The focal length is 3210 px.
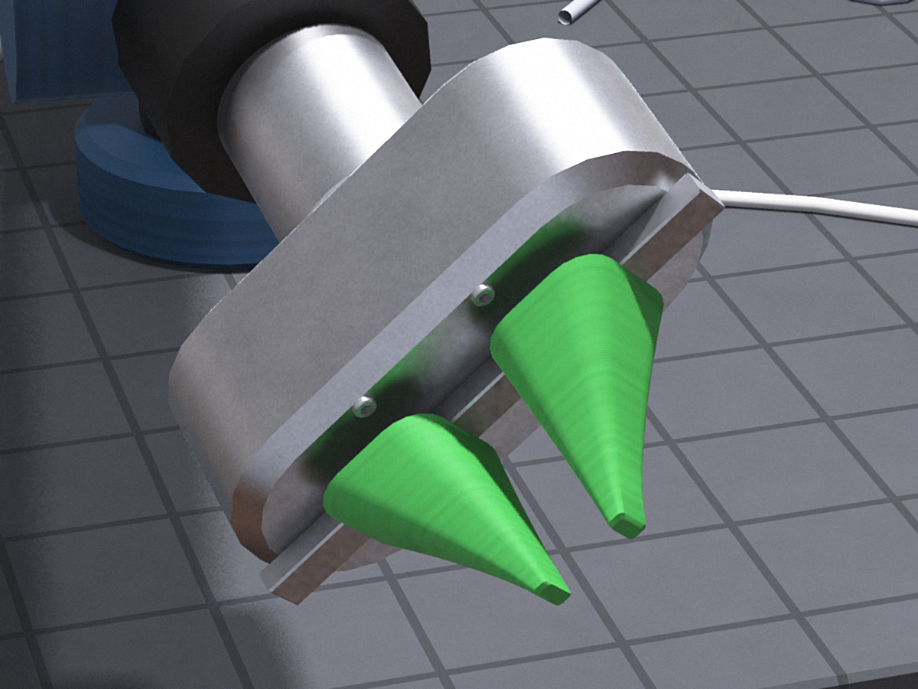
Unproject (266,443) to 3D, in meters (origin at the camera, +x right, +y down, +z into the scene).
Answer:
(-0.039, 0.020, 0.657)

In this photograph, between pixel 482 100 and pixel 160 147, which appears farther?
pixel 160 147

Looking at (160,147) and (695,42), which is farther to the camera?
(695,42)

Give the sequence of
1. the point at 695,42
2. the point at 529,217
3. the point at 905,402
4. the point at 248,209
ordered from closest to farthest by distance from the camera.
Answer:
the point at 529,217 → the point at 905,402 → the point at 248,209 → the point at 695,42

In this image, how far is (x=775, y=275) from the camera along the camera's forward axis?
1105mm

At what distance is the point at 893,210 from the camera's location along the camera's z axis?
3.740 feet

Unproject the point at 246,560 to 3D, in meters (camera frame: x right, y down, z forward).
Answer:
(-0.062, 0.063, 0.936)

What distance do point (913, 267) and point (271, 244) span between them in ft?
0.73

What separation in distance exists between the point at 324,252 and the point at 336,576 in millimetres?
276

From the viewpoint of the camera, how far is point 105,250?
1.12 m

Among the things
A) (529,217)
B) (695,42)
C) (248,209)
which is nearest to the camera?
(529,217)

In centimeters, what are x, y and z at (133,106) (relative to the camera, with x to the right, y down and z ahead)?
(-11.6, -8.5, 114.7)

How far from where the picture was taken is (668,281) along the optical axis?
669 millimetres

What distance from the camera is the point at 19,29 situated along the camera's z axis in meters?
0.73

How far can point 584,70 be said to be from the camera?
2.171 feet

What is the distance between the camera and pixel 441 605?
3.000ft

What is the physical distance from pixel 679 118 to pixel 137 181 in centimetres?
23.5

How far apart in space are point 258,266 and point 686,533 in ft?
1.00

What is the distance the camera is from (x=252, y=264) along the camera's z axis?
1104 millimetres

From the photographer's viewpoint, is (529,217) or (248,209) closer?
(529,217)

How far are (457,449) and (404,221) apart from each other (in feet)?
0.16

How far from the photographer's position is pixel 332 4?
0.71 meters

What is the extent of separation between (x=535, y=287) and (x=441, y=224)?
24mm
